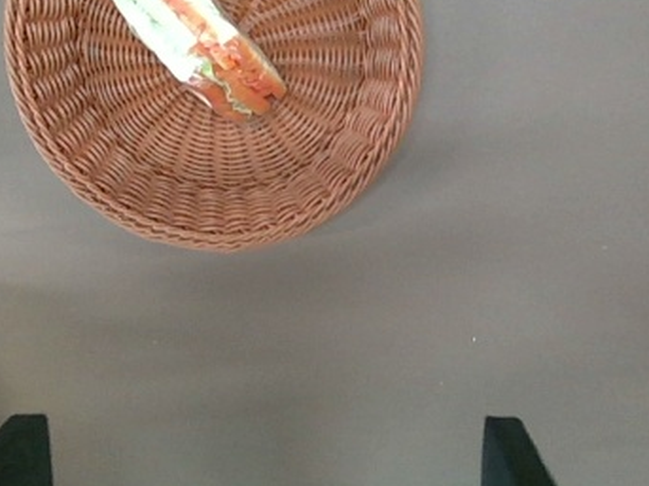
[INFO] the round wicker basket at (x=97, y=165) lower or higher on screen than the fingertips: Higher.
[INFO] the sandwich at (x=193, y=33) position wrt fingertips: Left by 77mm; up by 104mm; forward by 361mm.
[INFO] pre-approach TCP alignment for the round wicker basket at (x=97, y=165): Left by 158mm; up by 8mm.
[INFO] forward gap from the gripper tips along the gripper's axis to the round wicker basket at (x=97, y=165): 396mm.
